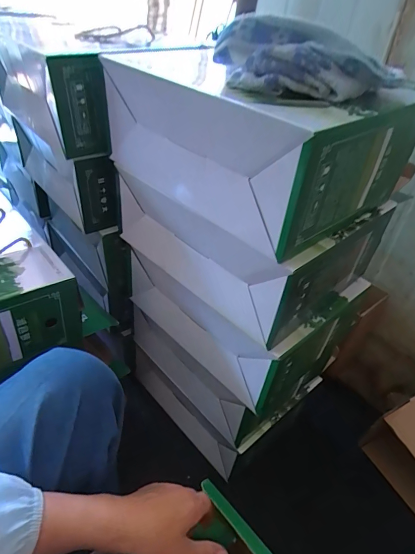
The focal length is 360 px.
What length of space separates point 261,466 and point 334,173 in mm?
622

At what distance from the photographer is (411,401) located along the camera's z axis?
75.1cm

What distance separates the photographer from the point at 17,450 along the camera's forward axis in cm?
32.7

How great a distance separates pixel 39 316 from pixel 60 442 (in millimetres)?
242

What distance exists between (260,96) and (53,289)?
37.3cm

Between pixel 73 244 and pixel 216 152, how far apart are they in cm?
66.3

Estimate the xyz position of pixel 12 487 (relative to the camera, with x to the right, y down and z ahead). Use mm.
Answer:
(-158, 170, 288)

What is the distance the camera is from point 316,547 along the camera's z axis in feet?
2.202

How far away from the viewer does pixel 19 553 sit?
27.3 centimetres

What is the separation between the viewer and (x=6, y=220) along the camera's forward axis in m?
0.662

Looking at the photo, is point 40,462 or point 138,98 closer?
point 40,462

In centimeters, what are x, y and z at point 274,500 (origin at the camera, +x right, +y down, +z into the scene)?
(13.3, 44.7, 71.6)

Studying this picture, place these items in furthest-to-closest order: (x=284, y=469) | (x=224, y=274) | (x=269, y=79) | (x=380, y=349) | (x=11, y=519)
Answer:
(x=380, y=349) > (x=284, y=469) > (x=224, y=274) > (x=269, y=79) > (x=11, y=519)

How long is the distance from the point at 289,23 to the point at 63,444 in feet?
1.590

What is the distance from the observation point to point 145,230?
0.612m

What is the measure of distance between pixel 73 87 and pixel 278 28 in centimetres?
29.2

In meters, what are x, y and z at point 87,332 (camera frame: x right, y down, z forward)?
(-0.221, 0.102, 0.668)

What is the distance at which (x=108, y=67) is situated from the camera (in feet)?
1.482

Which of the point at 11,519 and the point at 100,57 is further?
the point at 100,57

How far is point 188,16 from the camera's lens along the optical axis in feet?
5.423

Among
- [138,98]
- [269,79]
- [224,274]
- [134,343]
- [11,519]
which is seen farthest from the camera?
[134,343]

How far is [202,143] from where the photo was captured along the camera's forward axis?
0.496 m

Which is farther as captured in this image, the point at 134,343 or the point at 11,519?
the point at 134,343
